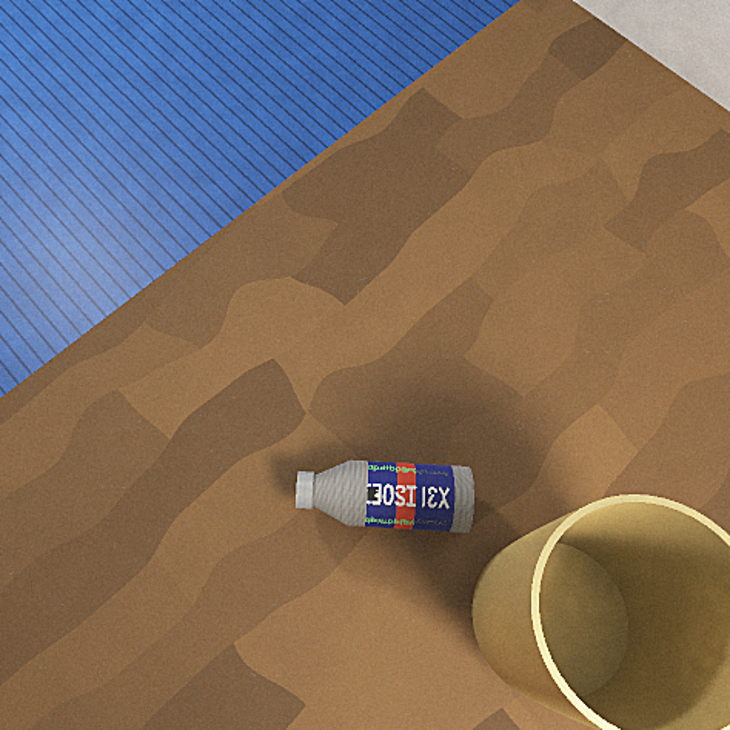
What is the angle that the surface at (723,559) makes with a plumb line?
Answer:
approx. 0°
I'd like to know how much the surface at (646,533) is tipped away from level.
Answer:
approx. 89°
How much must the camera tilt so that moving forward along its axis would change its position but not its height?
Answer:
approx. 69°
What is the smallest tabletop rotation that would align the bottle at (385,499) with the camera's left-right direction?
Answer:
approx. 2°
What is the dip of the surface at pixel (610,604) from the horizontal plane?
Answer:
approx. 0°
